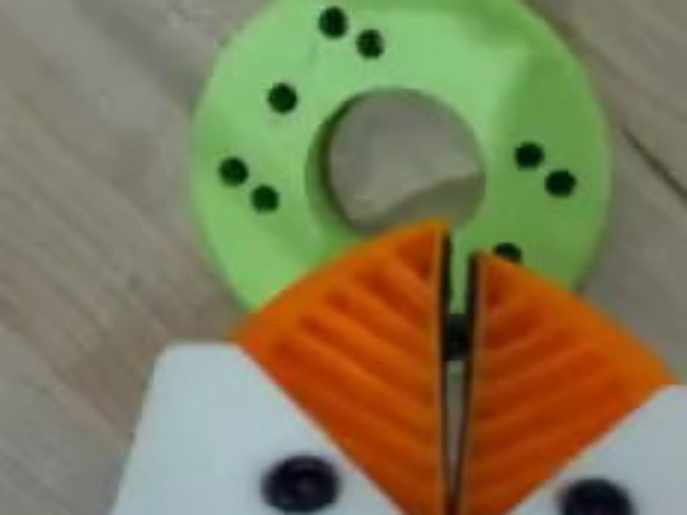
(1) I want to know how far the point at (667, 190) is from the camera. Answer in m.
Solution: The point at (667, 190) sits about 0.238 m away.
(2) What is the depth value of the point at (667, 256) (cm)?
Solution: Looks like 24.1 cm.
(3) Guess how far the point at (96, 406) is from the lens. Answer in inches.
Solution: The camera is 10.5 in from the point at (96, 406).
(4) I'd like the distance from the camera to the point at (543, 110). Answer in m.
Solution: Looks like 0.225 m.
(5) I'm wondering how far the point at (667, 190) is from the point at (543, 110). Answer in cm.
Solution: Close to 3.7 cm.
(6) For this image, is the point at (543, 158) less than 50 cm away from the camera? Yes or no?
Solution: yes
